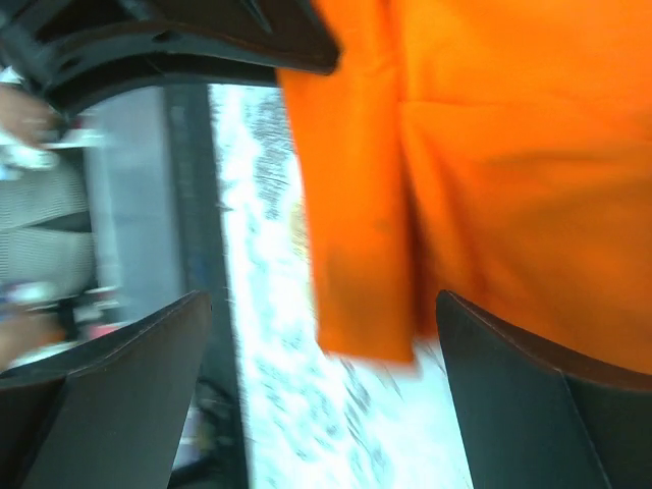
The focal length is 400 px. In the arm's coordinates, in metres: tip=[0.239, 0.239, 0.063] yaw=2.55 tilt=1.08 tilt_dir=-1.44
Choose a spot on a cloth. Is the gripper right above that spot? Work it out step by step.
Cloth: at (474, 147)
Where the gripper would land: (371, 289)
Gap right in the image ~ 0.036 m
Gap up in the image ~ 0.054 m
Image right, in the arm's axes = (cos(yaw), sin(yaw)) = (cos(2.55), sin(2.55)) = (-0.830, 0.558)
Image up, in the arm's axes = (-sin(yaw), cos(yaw)) = (-0.558, -0.830)
Move = gap right * image right + gap up * image up = 0.036 * (-0.830, 0.558) + 0.054 * (-0.558, -0.830) = (-0.060, -0.025) m
Target = tip + move = (0.239, 0.239) + (-0.060, -0.025) = (0.179, 0.214) m
Distance to move = sqrt((-0.060)**2 + (-0.025)**2) = 0.065 m
Lined up (within 0.02 m)? 0.065 >= 0.02, so no
